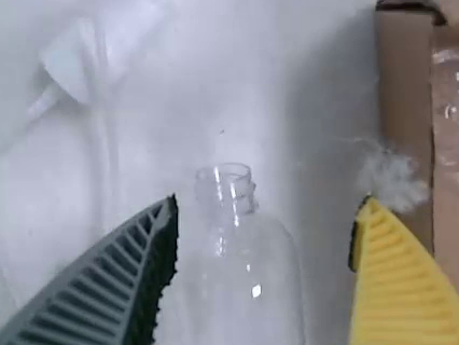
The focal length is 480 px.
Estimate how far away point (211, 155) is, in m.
0.174
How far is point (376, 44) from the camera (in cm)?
16.6
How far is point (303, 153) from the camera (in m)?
0.174
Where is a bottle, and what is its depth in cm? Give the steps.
Pixel: (242, 318)
Edges: (185, 284), (299, 276)
Span in the image = √((299 - 185)² + (284 - 276)²) = 114 px
Actual span ≈ 4.3 cm
Depth = focal length × actual span / span in the image = 480 × 4.3 / 114 = 18.1 cm
